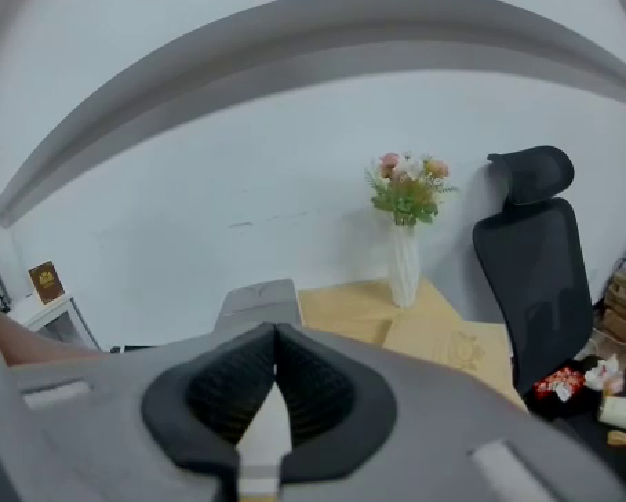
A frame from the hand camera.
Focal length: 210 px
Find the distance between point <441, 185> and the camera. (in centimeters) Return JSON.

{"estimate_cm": 39.9}

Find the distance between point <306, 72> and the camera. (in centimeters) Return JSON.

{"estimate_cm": 45.8}

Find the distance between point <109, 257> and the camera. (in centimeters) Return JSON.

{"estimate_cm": 64.9}

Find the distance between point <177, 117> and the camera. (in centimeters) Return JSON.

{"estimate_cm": 47.9}

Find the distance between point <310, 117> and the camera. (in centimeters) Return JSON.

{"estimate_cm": 50.7}

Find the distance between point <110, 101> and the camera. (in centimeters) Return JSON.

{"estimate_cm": 36.7}

